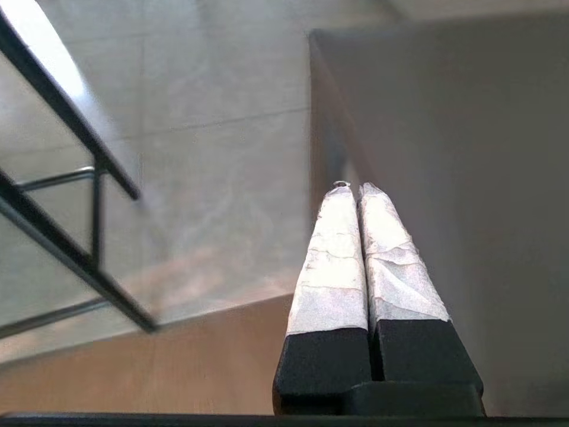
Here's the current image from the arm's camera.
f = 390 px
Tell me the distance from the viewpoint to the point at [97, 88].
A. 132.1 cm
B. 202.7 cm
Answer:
A. 132.1 cm
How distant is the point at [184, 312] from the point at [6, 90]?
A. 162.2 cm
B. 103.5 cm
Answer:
B. 103.5 cm
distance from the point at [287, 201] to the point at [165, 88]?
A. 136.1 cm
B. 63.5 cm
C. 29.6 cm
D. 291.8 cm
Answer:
B. 63.5 cm
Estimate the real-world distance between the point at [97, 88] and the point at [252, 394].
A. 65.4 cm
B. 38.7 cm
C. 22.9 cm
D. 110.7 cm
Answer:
D. 110.7 cm
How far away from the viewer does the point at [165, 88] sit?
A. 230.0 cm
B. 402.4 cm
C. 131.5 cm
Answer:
C. 131.5 cm
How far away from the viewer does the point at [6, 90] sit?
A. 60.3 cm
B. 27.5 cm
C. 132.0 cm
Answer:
C. 132.0 cm
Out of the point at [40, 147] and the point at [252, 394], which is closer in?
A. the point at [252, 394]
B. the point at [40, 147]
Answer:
A. the point at [252, 394]
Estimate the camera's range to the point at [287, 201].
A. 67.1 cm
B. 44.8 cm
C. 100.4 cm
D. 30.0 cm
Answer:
C. 100.4 cm
